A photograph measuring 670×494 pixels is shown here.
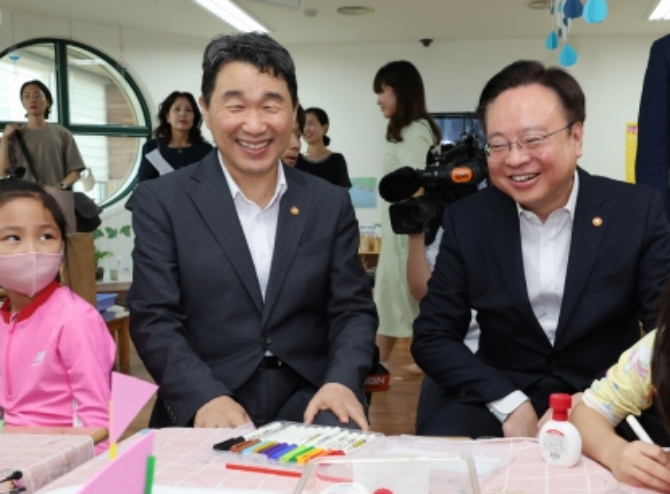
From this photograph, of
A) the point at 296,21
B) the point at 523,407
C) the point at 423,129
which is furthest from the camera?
the point at 296,21

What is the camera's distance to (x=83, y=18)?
8.14m

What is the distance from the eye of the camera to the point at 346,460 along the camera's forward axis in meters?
0.90

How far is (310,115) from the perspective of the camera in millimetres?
5353

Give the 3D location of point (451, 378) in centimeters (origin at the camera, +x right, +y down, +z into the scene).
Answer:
(24, 27, 168)

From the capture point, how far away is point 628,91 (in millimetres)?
8404

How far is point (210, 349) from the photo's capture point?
69.2 inches

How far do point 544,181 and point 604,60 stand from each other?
7362mm

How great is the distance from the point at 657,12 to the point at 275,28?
359 cm

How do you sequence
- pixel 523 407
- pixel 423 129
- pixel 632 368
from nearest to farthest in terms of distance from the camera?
pixel 632 368, pixel 523 407, pixel 423 129

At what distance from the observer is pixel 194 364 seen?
5.38 feet

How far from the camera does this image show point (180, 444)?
1.20 m

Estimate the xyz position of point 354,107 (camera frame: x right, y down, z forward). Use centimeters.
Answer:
(22, -152, 898)

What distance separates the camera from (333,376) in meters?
1.68

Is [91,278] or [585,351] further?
[91,278]

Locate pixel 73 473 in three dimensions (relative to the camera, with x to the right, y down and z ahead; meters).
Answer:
(-0.34, 0.30, 1.08)

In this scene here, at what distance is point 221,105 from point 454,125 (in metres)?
7.17

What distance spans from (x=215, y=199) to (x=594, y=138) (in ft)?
24.3

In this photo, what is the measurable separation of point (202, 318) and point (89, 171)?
743cm

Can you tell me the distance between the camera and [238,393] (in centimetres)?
173

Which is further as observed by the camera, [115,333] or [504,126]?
[115,333]

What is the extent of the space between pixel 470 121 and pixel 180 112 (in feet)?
14.2

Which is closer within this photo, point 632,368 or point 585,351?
point 632,368
